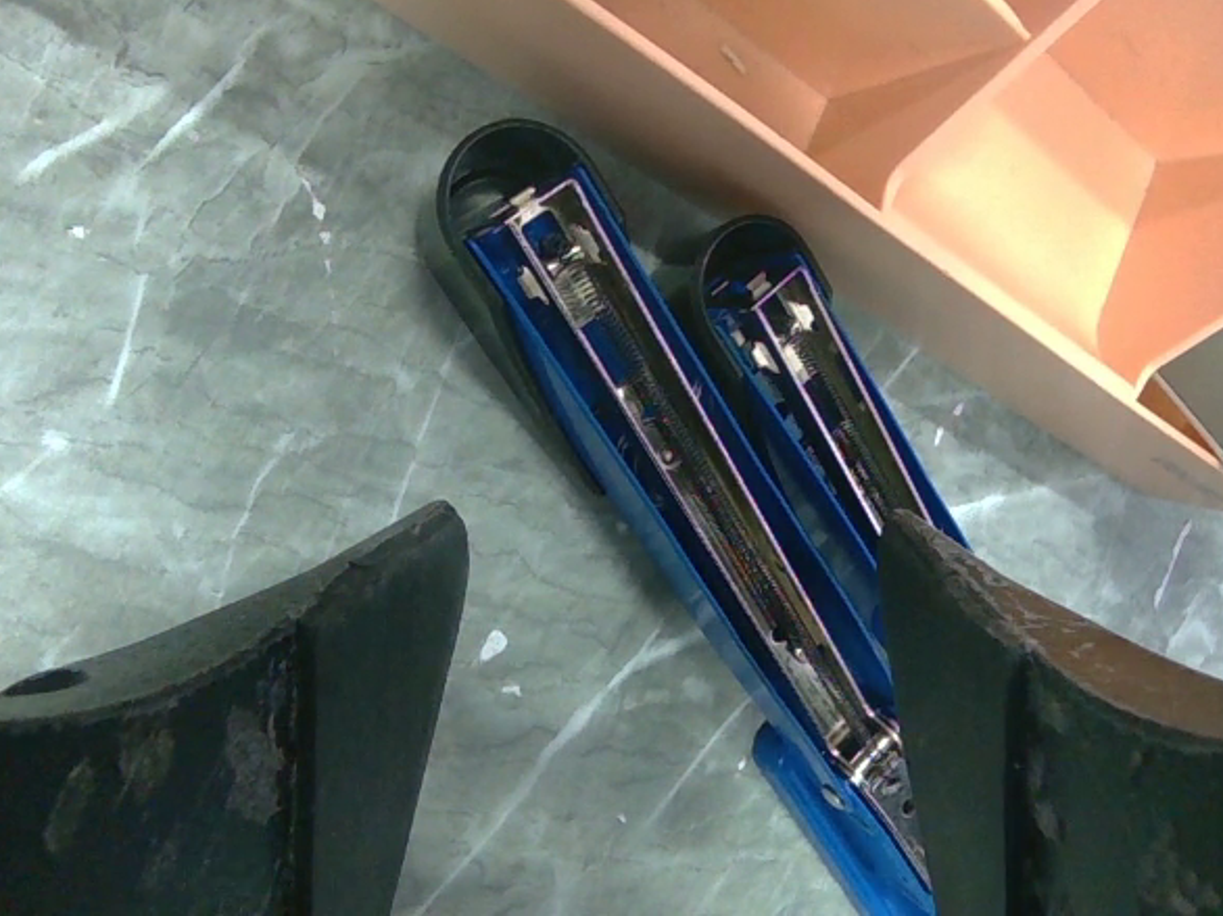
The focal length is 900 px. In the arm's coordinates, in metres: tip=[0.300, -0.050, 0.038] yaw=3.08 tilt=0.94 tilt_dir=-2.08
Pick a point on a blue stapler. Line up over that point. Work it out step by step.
Blue stapler: at (723, 420)
Where the gripper would land: (629, 513)
Gap right in the image: about 0.015 m
Gap up in the image: about 0.016 m
Image right, in the arm's axes = (cos(yaw), sin(yaw)) = (cos(3.08), sin(3.08)) = (-0.998, 0.062)
Image up, in the arm's axes = (-sin(yaw), cos(yaw)) = (-0.062, -0.998)
Move = gap right * image right + gap up * image up = 0.015 * (-0.998, 0.062) + 0.016 * (-0.062, -0.998) = (-0.016, -0.015) m
Target = tip + move = (0.300, -0.050) + (-0.016, -0.015) = (0.284, -0.065) m
Distance to move = sqrt((-0.016)^2 + (-0.015)^2) = 0.022 m
Lined up before the move (within 0.02 m)? 0.022 >= 0.02, so no
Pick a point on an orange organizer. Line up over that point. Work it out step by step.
Orange organizer: at (1096, 138)
Where the gripper would land: (629, 513)
Gap right in the image: about 0.106 m
Gap up in the image: about 0.077 m
Image right, in the arm's axes = (cos(yaw), sin(yaw)) = (cos(3.08), sin(3.08)) = (-0.998, 0.062)
Image up, in the arm's axes = (-sin(yaw), cos(yaw)) = (-0.062, -0.998)
Move = gap right * image right + gap up * image up = 0.106 * (-0.998, 0.062) + 0.077 * (-0.062, -0.998) = (-0.111, -0.070) m
Target = tip + move = (0.300, -0.050) + (-0.111, -0.070) = (0.189, -0.120) m
Distance to move = sqrt((-0.111)^2 + (-0.070)^2) = 0.131 m
Lined up before the move (within 0.02 m)? 0.131 >= 0.02, so no
